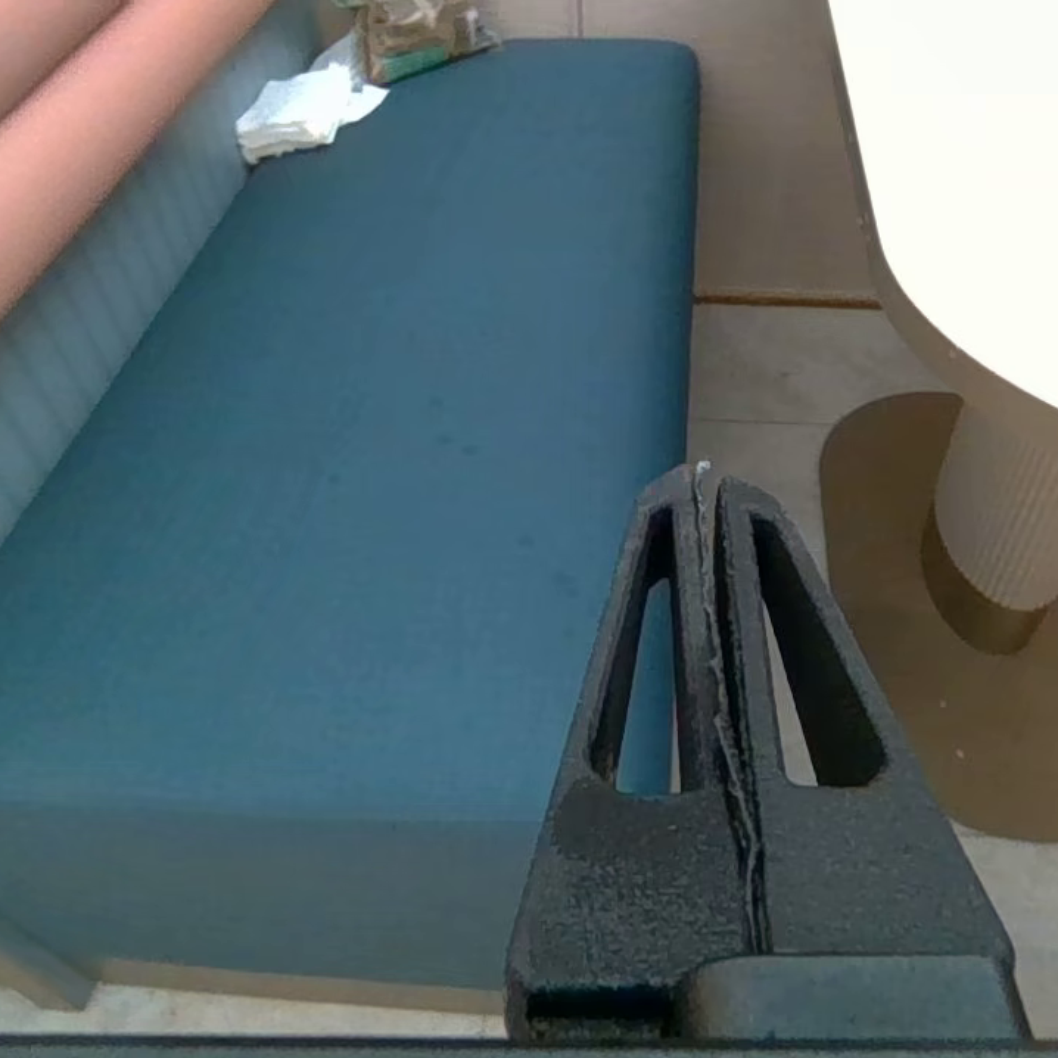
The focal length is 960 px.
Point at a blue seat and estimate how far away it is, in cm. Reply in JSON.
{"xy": [212, 749], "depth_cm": 60.9}
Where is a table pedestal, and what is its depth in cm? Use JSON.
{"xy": [1004, 638], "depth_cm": 116.0}
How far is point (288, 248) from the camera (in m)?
1.010
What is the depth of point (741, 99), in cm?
150.7
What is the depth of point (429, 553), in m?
0.715
